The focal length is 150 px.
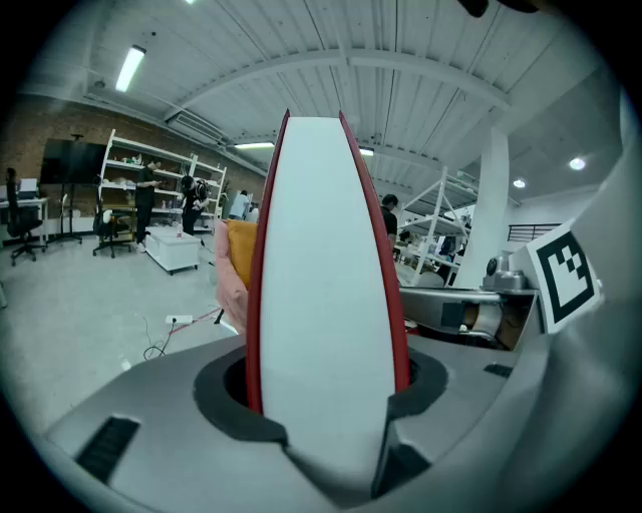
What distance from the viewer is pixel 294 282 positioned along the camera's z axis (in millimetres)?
64

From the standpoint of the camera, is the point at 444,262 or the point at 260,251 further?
the point at 444,262

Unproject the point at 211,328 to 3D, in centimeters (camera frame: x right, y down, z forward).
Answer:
(-89.4, 58.2, 100.7)

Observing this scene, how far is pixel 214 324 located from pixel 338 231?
4.784 feet

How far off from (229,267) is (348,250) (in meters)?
0.964

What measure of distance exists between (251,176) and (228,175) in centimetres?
103.7

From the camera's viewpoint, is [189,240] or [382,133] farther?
[382,133]

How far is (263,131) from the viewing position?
2.883 meters

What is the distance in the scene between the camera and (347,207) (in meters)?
0.079

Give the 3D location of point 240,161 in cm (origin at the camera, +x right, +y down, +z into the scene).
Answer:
(-266.9, -315.0, 417.8)

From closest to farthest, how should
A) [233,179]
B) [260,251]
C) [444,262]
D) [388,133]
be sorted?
[260,251], [444,262], [388,133], [233,179]

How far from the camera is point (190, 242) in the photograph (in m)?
1.593

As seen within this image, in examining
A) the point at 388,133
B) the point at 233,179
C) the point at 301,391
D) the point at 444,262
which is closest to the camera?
the point at 301,391

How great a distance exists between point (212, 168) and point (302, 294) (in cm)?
487.7

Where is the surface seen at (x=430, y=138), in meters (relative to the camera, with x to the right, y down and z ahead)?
(1.825, -1.971, 1.804)

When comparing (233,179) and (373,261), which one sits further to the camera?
(233,179)

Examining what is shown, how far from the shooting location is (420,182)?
352.6 cm

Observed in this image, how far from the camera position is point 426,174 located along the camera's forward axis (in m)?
3.009

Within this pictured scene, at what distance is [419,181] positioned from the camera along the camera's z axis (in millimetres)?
3492

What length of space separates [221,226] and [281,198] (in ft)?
3.684

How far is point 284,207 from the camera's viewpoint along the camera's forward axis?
0.262ft

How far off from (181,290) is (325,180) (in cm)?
196.7

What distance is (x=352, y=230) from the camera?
74mm
